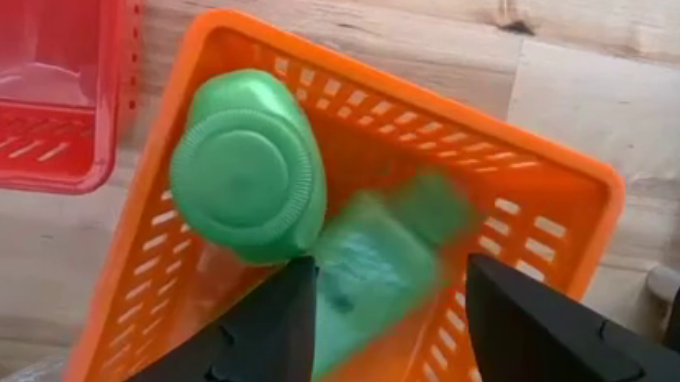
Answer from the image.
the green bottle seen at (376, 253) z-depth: 16.5cm
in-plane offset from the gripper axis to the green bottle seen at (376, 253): Left: 0.2cm; down: 2.2cm
